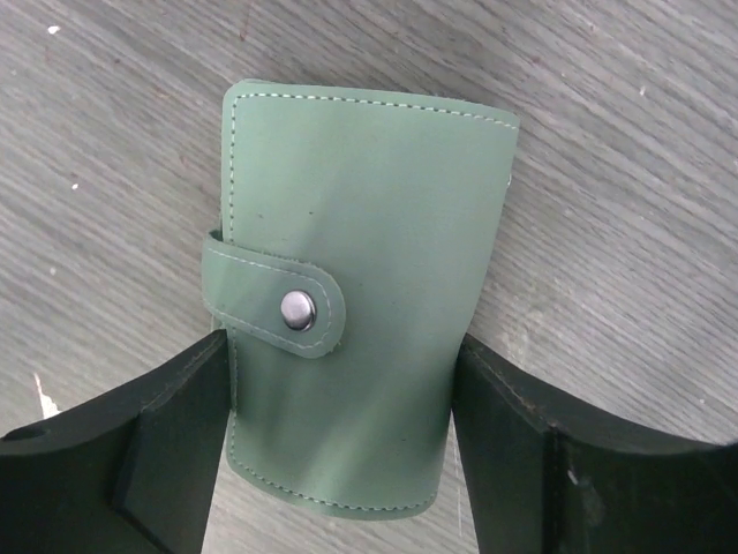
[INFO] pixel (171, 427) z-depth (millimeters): 95
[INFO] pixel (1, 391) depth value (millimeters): 173
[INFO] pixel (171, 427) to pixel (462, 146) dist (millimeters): 86
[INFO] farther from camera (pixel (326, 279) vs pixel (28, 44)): pixel (28, 44)
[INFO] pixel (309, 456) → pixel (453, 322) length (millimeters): 49
